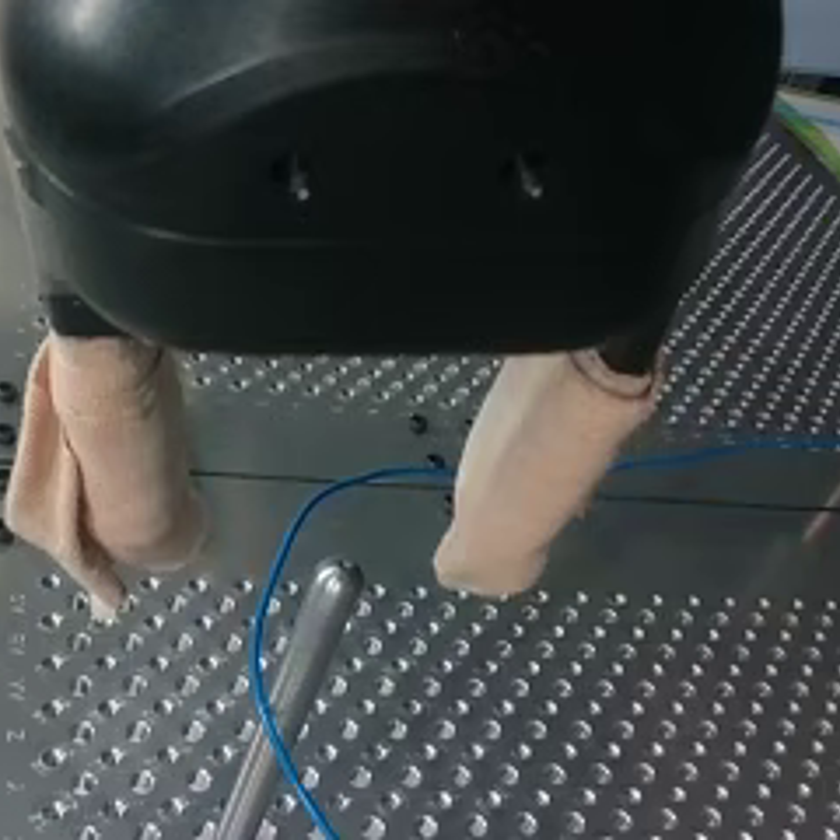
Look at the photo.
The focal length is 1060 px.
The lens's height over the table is 33.0 cm.
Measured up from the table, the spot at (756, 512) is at 0.0 cm.
